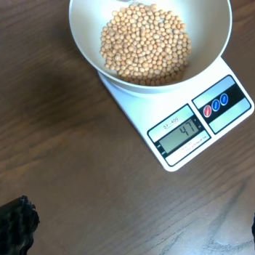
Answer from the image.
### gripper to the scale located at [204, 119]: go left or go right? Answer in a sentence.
Relative to the end effector, the scale located at [204, 119] falls on the right.

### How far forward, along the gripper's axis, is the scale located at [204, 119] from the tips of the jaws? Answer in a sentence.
Along the gripper's pointing direction, the scale located at [204, 119] lies ahead of the fingertips by 0.215 m.

